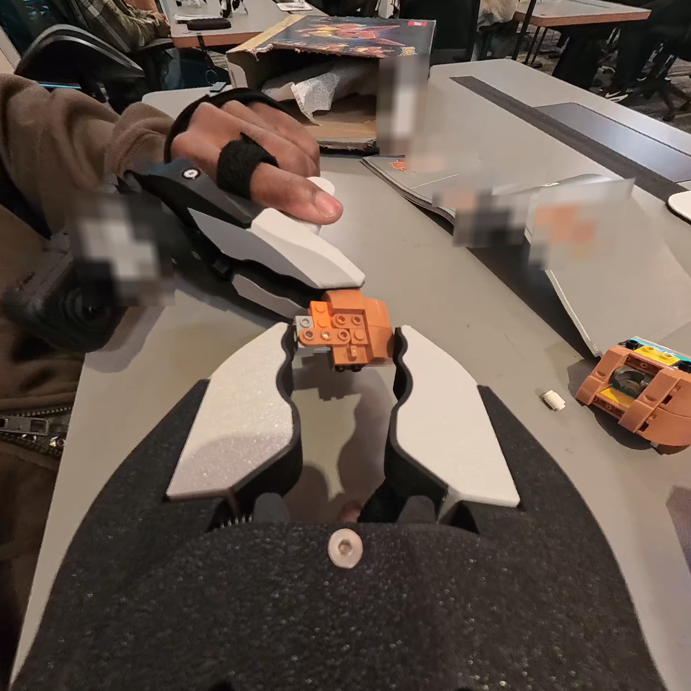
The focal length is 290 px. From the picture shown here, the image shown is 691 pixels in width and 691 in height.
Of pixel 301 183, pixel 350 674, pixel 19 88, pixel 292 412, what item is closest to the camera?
pixel 350 674

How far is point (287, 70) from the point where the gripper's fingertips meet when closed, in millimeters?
560

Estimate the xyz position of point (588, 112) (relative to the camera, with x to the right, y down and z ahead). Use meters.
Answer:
(0.390, -0.374, 0.465)

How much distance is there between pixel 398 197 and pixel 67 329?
309mm

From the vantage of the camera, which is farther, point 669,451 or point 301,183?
point 669,451

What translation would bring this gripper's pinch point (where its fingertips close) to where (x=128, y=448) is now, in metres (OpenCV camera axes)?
(-0.125, 0.068, 0.023)

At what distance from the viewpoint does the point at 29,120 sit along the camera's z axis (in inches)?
8.71

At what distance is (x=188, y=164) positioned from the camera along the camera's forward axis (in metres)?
0.14

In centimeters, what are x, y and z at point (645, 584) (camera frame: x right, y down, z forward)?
(13.8, 11.0, 13.3)

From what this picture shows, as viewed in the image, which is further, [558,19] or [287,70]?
[558,19]

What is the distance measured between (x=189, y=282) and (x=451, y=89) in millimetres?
596

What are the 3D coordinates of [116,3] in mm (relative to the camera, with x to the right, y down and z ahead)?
(-997, -1490, 1261)

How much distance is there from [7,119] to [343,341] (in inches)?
12.80

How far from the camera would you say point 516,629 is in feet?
0.14

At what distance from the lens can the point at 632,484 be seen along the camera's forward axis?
15.7cm

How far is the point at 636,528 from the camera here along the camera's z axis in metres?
0.15

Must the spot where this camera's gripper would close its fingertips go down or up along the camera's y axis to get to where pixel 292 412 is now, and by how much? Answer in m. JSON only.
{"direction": "down", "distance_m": 0.027}

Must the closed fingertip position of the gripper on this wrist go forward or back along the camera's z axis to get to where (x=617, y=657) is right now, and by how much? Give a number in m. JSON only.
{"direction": "back", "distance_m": 0.102}

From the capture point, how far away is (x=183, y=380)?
19.3 cm

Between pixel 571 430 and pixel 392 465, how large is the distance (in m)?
0.16

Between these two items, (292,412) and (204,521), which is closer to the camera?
(204,521)

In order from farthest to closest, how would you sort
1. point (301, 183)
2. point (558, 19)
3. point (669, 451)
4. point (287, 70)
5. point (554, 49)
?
point (554, 49) → point (558, 19) → point (287, 70) → point (669, 451) → point (301, 183)

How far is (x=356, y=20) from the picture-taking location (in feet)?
1.64

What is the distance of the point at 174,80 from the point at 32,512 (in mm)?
2159

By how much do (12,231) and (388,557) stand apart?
331 mm

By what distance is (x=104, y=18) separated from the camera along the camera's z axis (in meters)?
1.16

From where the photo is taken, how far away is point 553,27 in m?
1.64
